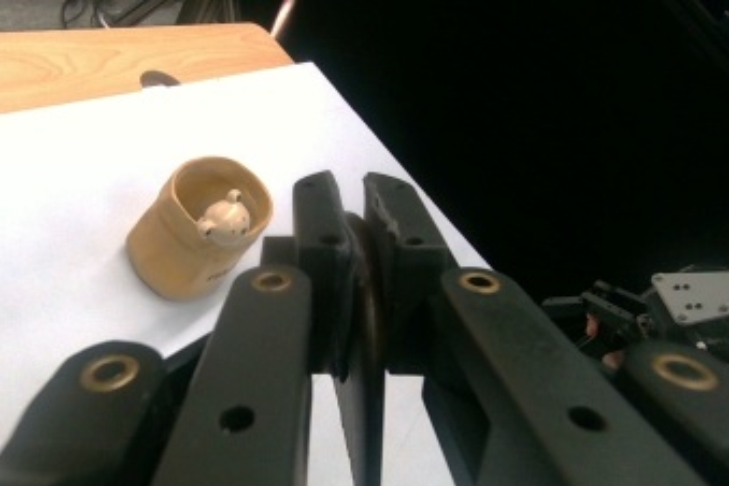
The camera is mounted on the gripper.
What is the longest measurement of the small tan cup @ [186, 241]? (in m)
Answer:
Looks like 0.107 m.
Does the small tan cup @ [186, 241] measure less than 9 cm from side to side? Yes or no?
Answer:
yes
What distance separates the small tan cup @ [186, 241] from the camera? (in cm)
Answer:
Roughly 29.3 cm.
